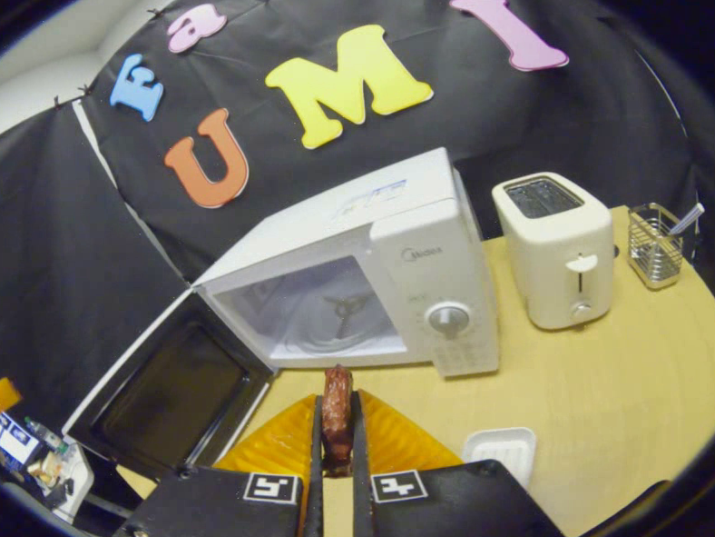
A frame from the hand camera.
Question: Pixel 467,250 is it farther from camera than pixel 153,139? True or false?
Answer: False.

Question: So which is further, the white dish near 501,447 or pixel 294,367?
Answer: Pixel 294,367.

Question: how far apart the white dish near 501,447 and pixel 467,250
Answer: Roughly 222 mm.

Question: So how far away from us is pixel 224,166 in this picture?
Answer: Roughly 704 mm.

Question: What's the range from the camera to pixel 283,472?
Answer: Roughly 65 mm.

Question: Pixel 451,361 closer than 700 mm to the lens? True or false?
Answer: True.

